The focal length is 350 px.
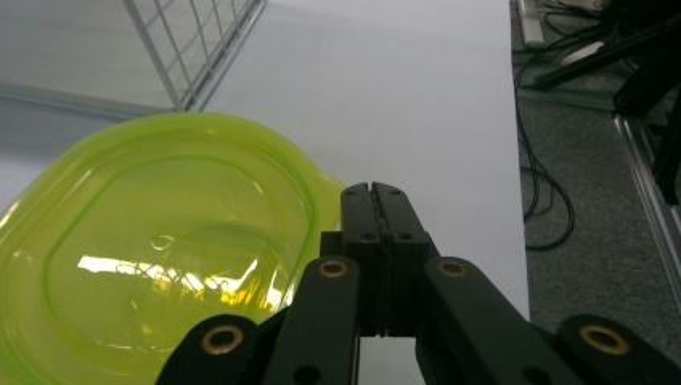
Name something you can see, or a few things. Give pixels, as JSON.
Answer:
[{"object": "green tub", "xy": [161, 265]}]

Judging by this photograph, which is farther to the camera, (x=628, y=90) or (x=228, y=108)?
(x=628, y=90)

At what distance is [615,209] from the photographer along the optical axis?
3.098 ft

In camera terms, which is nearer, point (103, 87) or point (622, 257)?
point (103, 87)

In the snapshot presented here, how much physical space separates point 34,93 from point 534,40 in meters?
1.407

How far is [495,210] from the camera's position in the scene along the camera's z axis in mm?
191

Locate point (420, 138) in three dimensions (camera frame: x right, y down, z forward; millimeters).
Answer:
(50, -33, 218)

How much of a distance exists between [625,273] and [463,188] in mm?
920

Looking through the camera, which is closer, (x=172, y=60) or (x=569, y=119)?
(x=172, y=60)

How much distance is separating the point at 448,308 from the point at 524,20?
1543 millimetres

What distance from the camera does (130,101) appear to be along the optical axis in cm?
21.2

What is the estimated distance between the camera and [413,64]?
25.6cm

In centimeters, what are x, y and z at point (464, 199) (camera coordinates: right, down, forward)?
(7.0, 0.4, 19.5)

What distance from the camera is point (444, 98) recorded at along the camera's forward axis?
0.237 meters

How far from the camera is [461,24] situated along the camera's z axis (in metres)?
0.284

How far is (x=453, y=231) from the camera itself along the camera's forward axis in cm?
18.4

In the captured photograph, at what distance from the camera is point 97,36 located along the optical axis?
0.813ft
